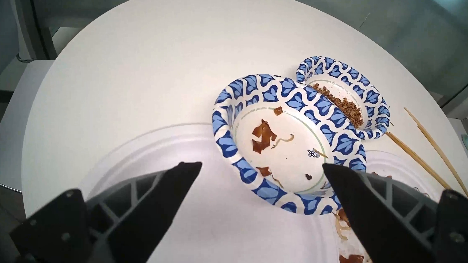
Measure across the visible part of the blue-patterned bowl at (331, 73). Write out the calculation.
Real span ≈ 17.8 cm
Edge pixels: (307, 58), (387, 128)
Apparent span = sqrt((387 - 307)^2 + (128 - 58)^2) = 106 px
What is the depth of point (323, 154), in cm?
26.4
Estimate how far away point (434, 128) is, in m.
0.428
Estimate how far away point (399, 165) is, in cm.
30.2
